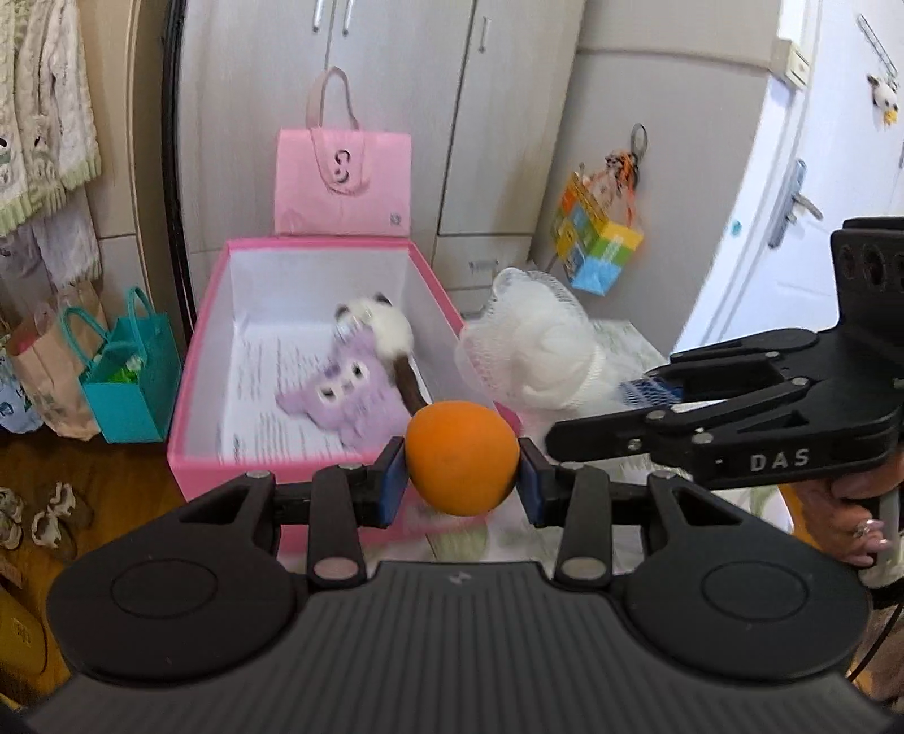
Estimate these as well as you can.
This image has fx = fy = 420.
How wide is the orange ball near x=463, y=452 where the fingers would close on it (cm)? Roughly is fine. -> About 4 cm
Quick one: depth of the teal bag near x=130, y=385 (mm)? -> About 693 mm
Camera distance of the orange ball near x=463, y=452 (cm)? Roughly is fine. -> About 13 cm
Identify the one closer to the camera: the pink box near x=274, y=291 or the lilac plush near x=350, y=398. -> The lilac plush
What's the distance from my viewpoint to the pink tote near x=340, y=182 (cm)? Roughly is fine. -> About 87 cm
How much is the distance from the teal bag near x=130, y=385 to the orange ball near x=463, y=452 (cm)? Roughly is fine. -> About 89 cm
